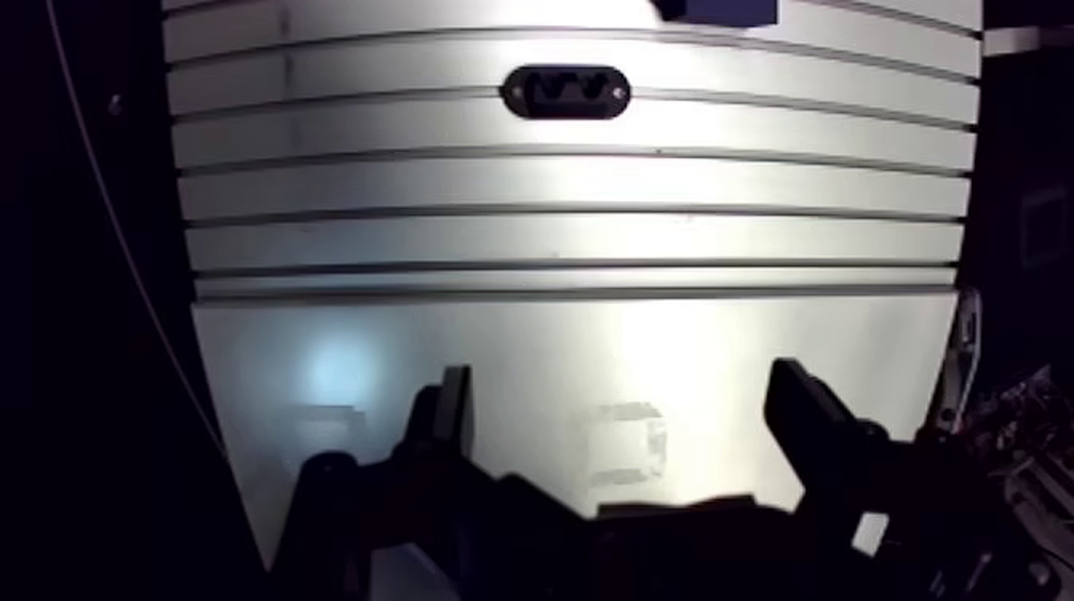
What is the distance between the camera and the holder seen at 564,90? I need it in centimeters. About 46.3 cm.
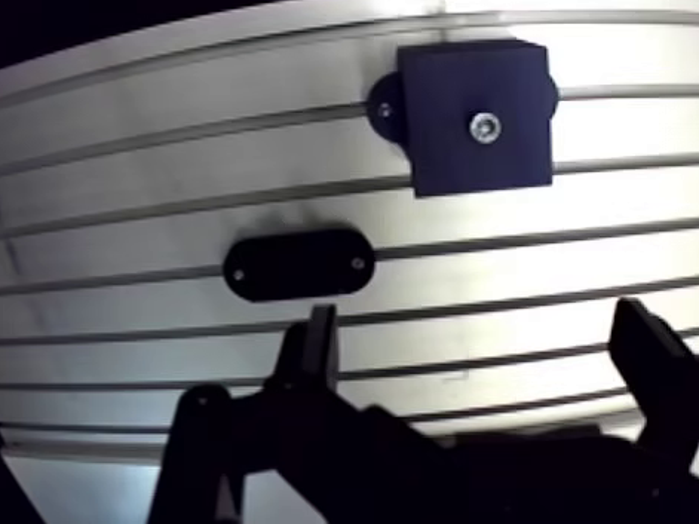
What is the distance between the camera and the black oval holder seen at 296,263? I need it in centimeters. About 37.4 cm.
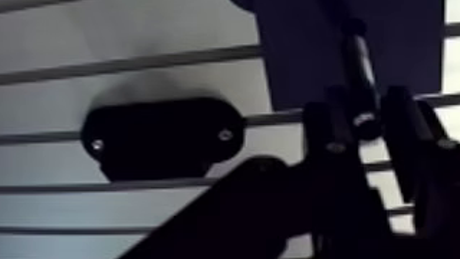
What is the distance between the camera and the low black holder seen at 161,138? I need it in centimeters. About 32.2 cm.
